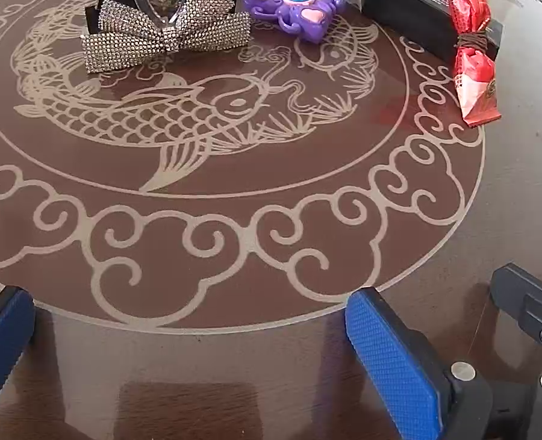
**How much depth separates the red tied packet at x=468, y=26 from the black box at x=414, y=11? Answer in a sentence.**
The black box at x=414, y=11 is farther from the camera than the red tied packet at x=468, y=26 by 2.9 centimetres.

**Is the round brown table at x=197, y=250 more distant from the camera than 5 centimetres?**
Yes

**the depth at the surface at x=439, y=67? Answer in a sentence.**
The estimated depth of the surface at x=439, y=67 from the camera is 21.9 centimetres.

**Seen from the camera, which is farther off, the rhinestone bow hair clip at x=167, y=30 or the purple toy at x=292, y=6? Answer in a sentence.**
For the rhinestone bow hair clip at x=167, y=30 versus the purple toy at x=292, y=6, the deeper object is the purple toy.

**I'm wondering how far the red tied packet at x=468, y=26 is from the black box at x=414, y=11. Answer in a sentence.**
The distance from the black box at x=414, y=11 to the red tied packet at x=468, y=26 is 4.4 centimetres.

